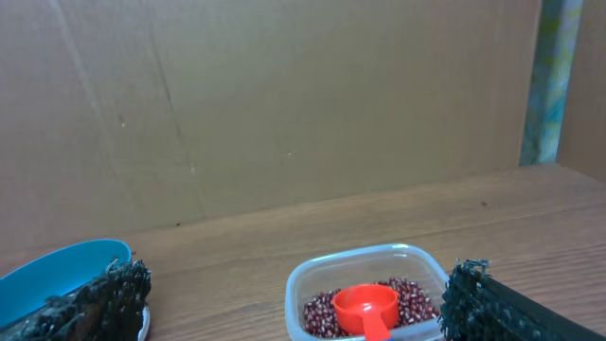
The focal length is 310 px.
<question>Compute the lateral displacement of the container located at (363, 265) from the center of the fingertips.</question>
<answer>Right by 3 inches.</answer>
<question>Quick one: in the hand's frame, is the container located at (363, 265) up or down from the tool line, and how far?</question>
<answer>Down by 7 inches.</answer>
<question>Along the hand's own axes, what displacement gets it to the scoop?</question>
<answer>Right by 3 inches / down by 8 inches / forward by 7 inches.</answer>
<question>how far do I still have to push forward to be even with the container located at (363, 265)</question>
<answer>8 inches.</answer>
